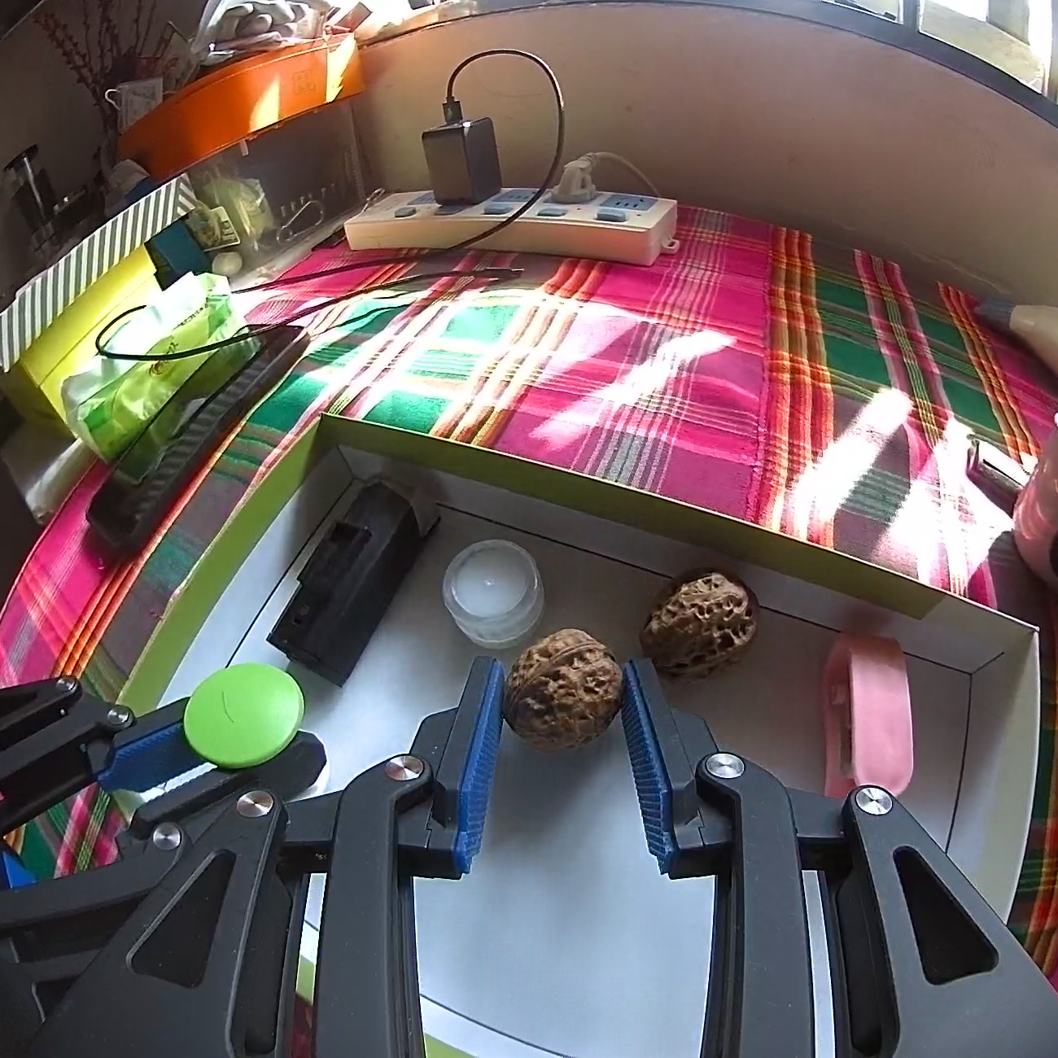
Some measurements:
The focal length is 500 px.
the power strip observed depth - 252 millimetres
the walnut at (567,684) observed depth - 108 millimetres
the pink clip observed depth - 104 millimetres
